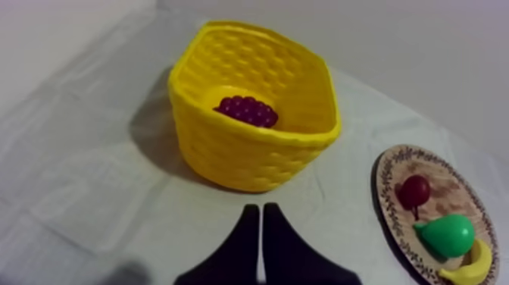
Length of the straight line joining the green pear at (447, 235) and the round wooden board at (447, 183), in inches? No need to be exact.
8
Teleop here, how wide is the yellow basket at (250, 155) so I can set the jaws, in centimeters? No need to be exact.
18
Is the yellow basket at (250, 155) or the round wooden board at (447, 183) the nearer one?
yellow basket
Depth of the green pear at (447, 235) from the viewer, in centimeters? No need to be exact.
33
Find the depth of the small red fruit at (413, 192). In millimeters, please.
394
